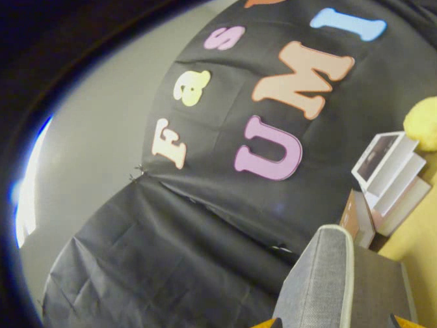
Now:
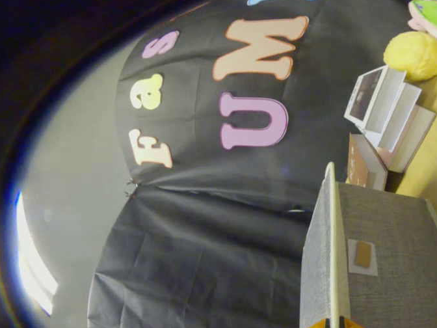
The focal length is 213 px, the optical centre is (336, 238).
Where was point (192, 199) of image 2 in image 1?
[188, 206]
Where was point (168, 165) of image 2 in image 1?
[179, 166]
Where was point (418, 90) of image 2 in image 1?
[423, 161]
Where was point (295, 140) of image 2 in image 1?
[300, 181]
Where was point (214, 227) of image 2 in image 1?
[199, 240]
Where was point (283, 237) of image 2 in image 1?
[262, 269]
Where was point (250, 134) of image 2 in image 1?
[262, 163]
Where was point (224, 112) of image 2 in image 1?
[247, 134]
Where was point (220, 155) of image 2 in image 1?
[229, 173]
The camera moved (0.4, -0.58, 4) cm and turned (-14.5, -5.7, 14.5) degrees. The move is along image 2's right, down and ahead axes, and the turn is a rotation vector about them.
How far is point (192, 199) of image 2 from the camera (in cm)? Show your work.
In image 1: (188, 206)
Lens distortion: too large to triangulate
Estimated depth ≈ 101.2 cm
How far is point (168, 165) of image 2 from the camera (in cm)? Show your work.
In image 1: (179, 166)
Lens distortion: too large to triangulate
Estimated depth ≈ 87.2 cm
